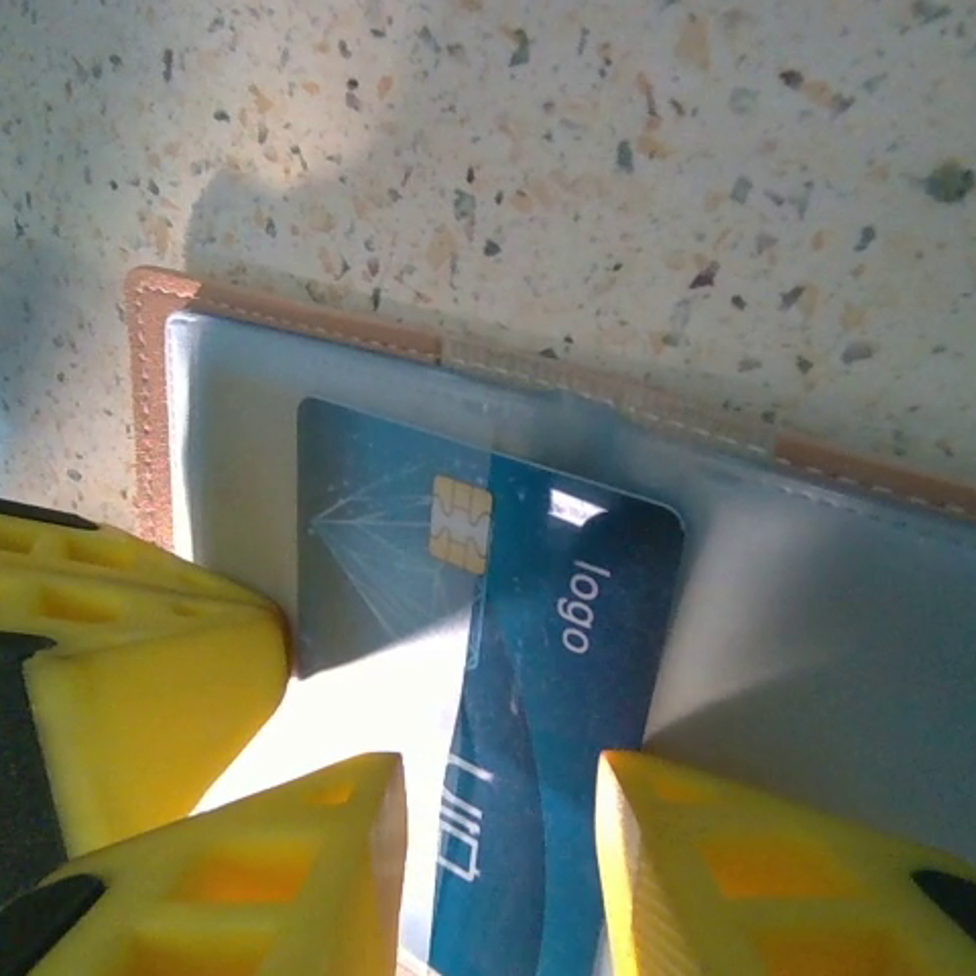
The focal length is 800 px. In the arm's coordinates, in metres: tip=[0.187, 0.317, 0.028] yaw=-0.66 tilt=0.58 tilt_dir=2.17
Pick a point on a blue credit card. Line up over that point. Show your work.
Blue credit card: at (578, 633)
Going straight down, the gripper lands at: (540, 750)
Offset right in the image ≈ 0.005 m
Offset up in the image ≈ 0.018 m
Image right, in the arm's axes = (cos(yaw), sin(yaw)) = (cos(-0.66), sin(-0.66)) = (0.790, -0.613)
Image up, in the arm's axes = (-sin(yaw), cos(yaw)) = (0.613, 0.790)
Move = offset right × image right + offset up × image up = 0.005 × (0.790, -0.613) + 0.018 × (0.613, 0.790) = (0.015, 0.011) m
Target = tip + move = (0.187, 0.317) + (0.015, 0.011) = (0.202, 0.328) m
Distance to move = √(0.015² + 0.011²) = 0.019 m
Lined up before moving (within 0.02 m)? 0.019 < 0.02, so yes
